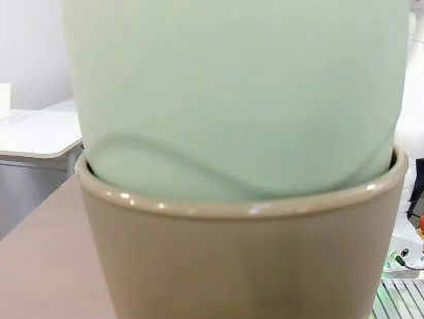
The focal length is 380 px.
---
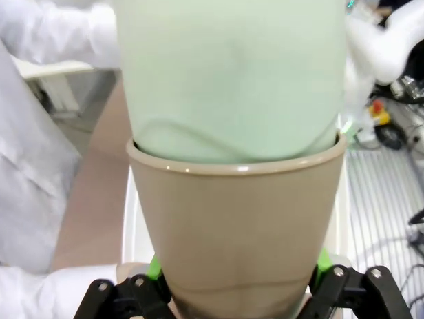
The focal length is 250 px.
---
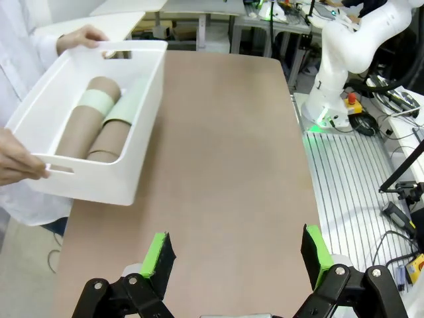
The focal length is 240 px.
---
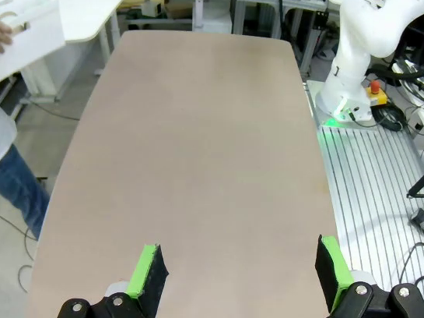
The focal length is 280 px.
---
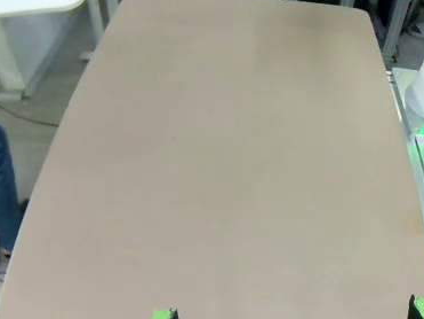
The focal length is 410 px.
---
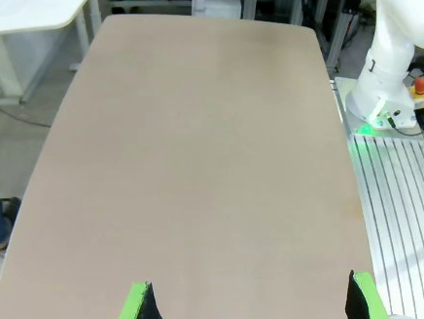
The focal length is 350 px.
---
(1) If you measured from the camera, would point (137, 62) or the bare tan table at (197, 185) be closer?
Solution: the bare tan table at (197, 185)
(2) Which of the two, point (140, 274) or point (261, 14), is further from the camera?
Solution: point (261, 14)
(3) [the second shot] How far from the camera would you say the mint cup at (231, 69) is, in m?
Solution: approximately 0.058 meters
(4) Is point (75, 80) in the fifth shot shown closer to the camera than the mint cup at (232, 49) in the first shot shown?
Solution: no
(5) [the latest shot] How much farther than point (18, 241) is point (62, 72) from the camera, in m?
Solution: approximately 1.714 meters
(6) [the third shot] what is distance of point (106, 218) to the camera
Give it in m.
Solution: approximately 0.506 meters
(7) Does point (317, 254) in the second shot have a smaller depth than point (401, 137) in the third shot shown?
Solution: yes
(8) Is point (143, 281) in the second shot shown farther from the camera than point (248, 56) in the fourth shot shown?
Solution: no
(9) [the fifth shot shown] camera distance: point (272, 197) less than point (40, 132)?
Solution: yes
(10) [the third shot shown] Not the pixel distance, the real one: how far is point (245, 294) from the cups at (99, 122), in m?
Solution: approximately 0.451 meters
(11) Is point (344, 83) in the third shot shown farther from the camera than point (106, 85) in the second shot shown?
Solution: no
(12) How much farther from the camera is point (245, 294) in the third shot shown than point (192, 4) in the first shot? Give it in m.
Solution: 0.375 meters
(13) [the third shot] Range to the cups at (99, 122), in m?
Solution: approximately 0.439 meters
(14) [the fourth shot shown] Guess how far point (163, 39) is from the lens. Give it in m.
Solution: approximately 0.912 meters
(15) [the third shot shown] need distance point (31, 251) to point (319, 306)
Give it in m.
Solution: approximately 1.790 meters
